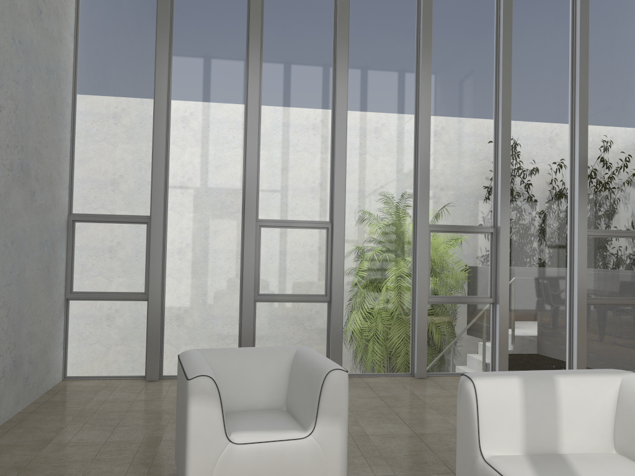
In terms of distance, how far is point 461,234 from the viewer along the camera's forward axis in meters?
6.00

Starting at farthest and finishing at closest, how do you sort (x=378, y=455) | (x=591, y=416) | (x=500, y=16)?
1. (x=500, y=16)
2. (x=378, y=455)
3. (x=591, y=416)

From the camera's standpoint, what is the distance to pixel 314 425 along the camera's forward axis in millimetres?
2773

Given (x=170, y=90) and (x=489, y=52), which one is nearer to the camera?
(x=170, y=90)

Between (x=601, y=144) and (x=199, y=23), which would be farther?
(x=601, y=144)

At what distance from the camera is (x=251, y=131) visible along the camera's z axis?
559 cm

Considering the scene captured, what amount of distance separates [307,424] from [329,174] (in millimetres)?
3397

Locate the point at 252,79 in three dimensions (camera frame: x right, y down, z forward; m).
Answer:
(-0.66, -1.62, 5.60)

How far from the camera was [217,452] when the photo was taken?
2.60 meters

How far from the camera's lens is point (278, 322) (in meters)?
5.69

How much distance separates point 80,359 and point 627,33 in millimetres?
6967

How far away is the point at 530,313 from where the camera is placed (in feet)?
20.0

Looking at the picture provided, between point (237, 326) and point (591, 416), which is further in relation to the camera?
point (237, 326)

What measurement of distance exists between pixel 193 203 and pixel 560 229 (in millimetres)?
4046

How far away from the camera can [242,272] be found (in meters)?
5.62

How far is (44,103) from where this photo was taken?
4.67m

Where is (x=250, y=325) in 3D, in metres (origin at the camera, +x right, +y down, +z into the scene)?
(-0.67, 0.88, 5.54)

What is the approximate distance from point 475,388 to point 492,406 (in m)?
0.11

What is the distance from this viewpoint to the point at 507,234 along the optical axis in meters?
5.96

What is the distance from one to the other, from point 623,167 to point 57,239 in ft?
20.0

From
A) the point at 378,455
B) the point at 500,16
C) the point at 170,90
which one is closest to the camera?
the point at 378,455

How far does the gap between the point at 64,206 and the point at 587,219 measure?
18.2 ft

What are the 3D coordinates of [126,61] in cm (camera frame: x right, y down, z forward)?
(-192, -178, 554)
